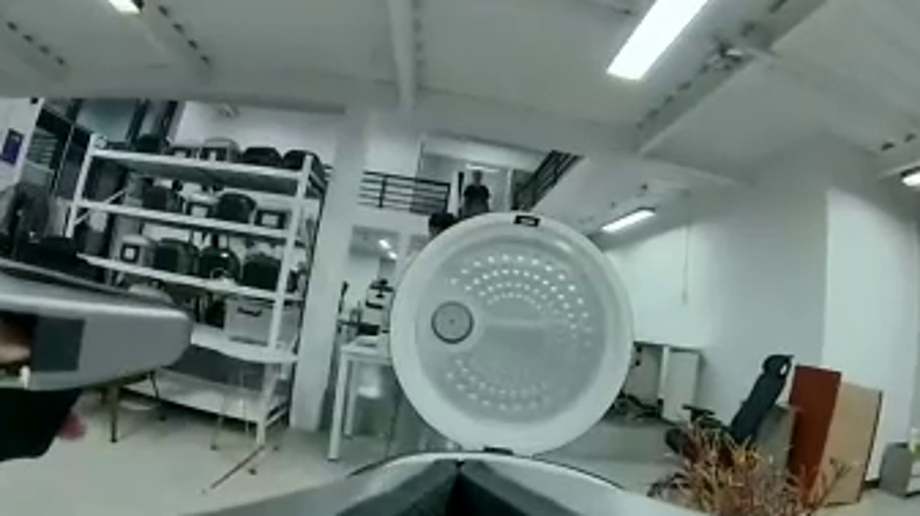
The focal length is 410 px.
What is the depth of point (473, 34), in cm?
246.5
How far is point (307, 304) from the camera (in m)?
2.973
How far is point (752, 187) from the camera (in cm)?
337.1
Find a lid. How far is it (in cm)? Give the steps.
Position in the image: (509, 337)
Edge pixels: (391, 334), (631, 334)
Apparent size = 631 - 391 = 240 px
True size ≈ 26.4 cm
Distance = focal length × true size / apparent size = 410 × 26.4 / 240 = 45.1 cm
